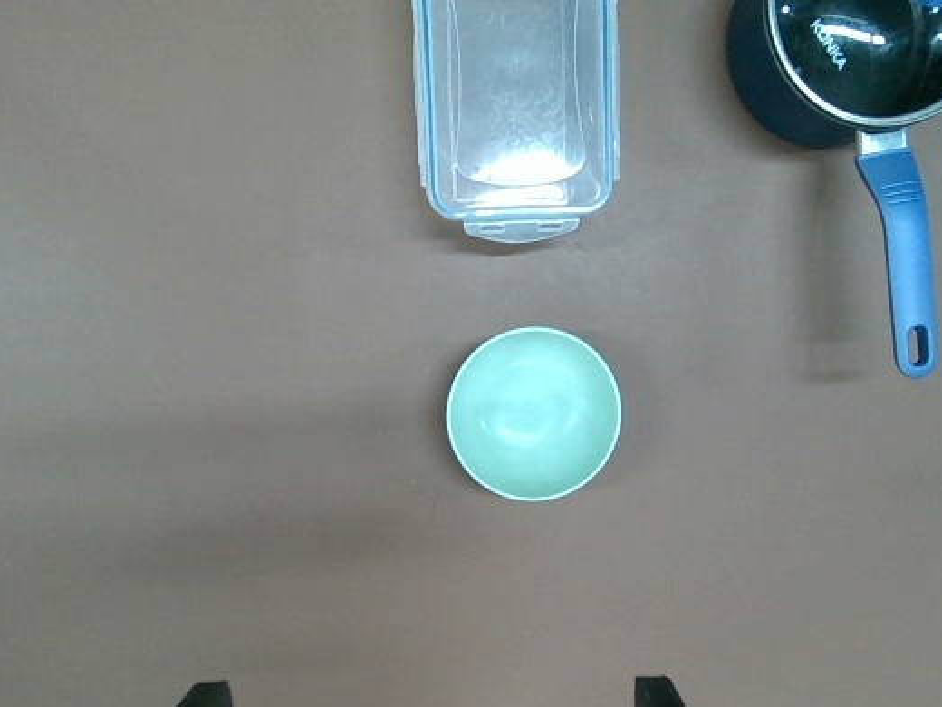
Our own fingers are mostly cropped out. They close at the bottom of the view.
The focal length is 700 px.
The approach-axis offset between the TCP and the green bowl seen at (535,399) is 16.7 in.
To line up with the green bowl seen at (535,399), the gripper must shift right.
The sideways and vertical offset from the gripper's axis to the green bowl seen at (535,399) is 2.3 in to the right and 1.7 in up.
